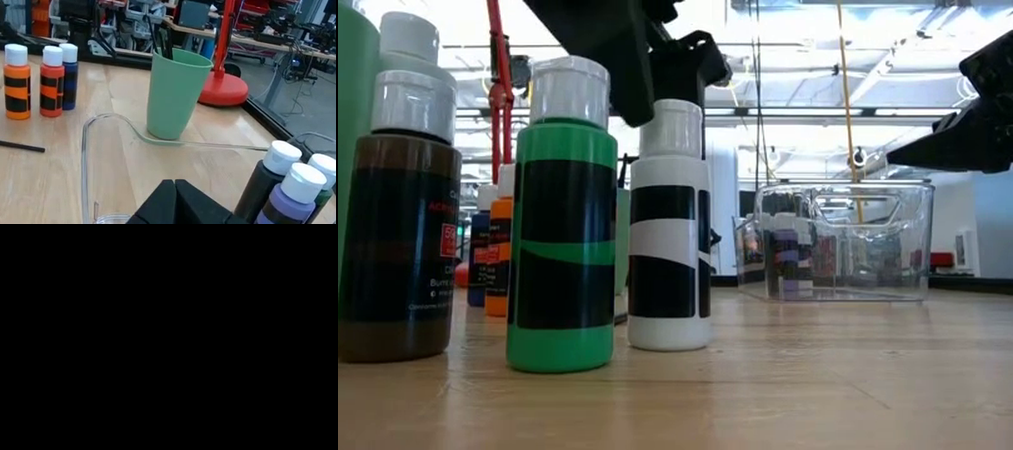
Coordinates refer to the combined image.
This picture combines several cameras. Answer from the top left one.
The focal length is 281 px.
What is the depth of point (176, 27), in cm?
205.2
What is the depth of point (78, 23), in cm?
64.0
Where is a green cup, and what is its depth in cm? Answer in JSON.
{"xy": [176, 93], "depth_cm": 38.6}
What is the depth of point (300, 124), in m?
2.899
